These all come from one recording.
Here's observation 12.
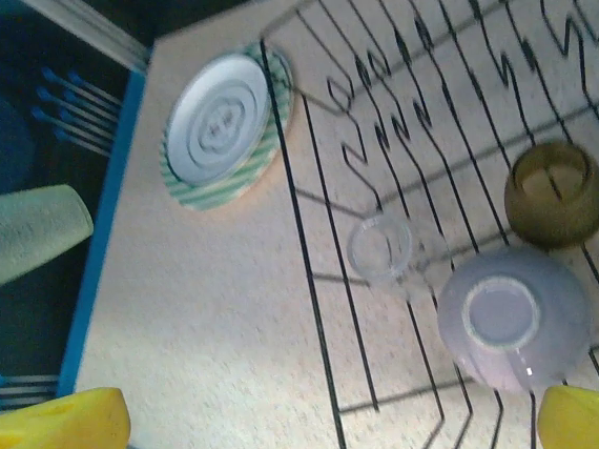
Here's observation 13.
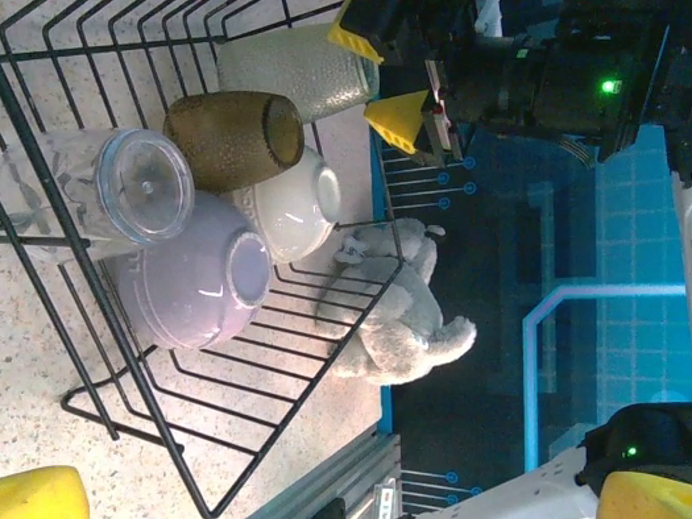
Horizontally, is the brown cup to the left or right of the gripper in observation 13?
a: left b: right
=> a
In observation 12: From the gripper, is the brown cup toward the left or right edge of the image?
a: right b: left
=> a
